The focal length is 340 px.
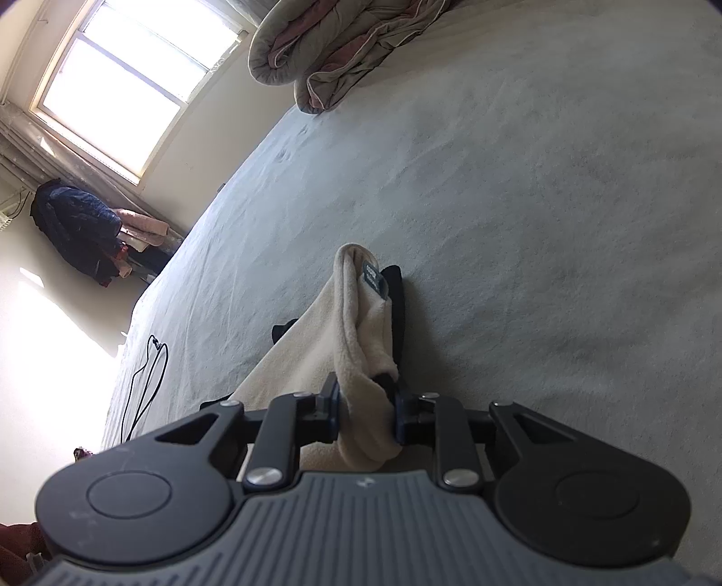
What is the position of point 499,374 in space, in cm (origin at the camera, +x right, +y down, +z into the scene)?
(6.6, 3.7, 15.1)

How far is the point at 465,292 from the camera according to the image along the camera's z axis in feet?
0.619

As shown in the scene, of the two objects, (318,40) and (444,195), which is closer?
(444,195)

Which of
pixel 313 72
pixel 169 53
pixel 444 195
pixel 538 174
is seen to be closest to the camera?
pixel 538 174

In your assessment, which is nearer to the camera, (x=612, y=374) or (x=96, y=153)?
(x=612, y=374)

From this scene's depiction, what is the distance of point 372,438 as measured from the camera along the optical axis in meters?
0.115

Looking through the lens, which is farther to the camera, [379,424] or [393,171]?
[393,171]

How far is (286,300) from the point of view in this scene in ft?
1.116

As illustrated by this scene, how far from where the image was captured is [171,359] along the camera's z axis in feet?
1.972

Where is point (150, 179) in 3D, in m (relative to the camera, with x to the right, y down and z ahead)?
(-1.565, -0.881, 2.000)

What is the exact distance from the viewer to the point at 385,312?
15.1 centimetres

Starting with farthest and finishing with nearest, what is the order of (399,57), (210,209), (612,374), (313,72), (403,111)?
(210,209) > (313,72) > (399,57) > (403,111) > (612,374)

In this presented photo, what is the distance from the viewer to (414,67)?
428 millimetres

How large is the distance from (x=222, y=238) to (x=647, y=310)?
2.566ft

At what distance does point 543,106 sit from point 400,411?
9.73 inches

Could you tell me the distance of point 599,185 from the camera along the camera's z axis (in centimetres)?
14.9

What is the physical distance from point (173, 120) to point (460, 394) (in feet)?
8.204

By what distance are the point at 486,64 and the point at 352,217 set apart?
9.16 inches

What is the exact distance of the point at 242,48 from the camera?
159.4 cm

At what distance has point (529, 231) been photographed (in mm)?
175

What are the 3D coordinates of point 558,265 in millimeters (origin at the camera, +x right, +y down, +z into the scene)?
(101, -17, 153)

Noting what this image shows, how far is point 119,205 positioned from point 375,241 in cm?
255.4

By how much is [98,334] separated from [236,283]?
208.4cm
